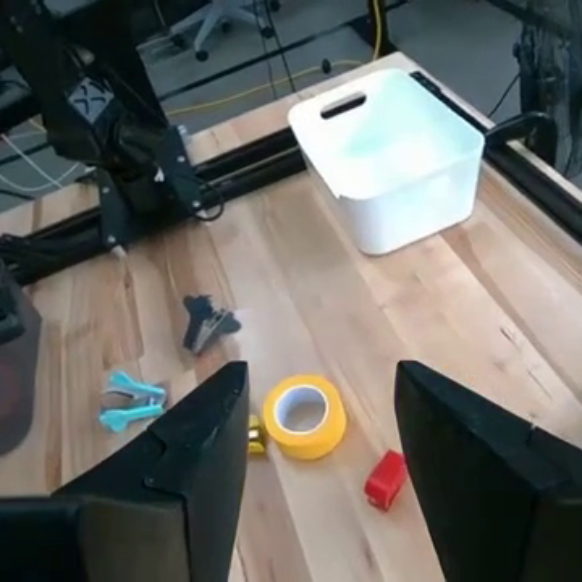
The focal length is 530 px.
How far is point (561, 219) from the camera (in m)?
0.47
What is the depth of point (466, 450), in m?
0.07
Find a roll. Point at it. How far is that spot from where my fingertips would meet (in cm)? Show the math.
Where the fingertips would meet: pixel (330, 379), depth ≈ 10.9 cm
Roll: pixel (304, 411), depth ≈ 41.4 cm
Forward = object depth - fingertip depth = 41.4 - 10.9 = 30.5 cm
Right of the fingertips ≈ 0.9 cm
Down from the fingertips ≈ 7.7 cm
Total distance = sqrt(forward^2 + right^2 + down^2) = sqrt(30.5^2 + 0.9^2 + 7.7^2) = 31.5 cm
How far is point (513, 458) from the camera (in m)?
0.07
